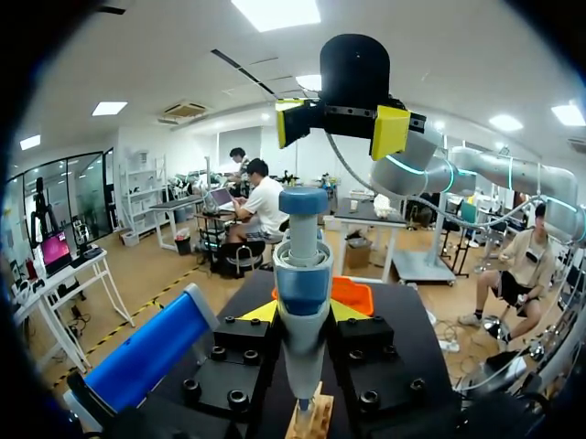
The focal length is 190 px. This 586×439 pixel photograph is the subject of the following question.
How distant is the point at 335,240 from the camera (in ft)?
10.82

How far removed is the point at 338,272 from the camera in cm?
213.0

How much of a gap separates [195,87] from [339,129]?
3.35 meters

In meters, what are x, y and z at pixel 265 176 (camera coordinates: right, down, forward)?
(-0.390, -0.560, 2.011)

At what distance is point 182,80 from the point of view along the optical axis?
1.78 metres

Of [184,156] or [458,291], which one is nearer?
[458,291]

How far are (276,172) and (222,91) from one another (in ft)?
9.98

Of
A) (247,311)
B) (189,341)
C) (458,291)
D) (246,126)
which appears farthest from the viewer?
(246,126)

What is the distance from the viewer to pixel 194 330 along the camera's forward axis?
0.23 meters

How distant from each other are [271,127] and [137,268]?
4930 millimetres

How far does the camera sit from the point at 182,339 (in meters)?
0.20

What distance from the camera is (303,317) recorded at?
0.286 ft

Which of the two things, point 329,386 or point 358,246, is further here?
point 358,246

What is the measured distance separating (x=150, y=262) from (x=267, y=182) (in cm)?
221.1

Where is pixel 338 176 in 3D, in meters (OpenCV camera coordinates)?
(0.989, -1.399, 5.024)

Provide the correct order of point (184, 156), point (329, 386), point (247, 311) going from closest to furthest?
point (329, 386) → point (247, 311) → point (184, 156)

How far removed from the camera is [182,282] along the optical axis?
194.1 cm

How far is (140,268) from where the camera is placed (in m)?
2.08

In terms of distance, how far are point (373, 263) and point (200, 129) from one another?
5535 millimetres

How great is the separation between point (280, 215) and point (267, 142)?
414.6 cm

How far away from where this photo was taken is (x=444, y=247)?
2443mm

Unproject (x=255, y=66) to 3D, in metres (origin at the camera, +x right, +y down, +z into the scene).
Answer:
(-0.595, -2.122, 1.831)

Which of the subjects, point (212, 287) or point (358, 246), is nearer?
point (212, 287)
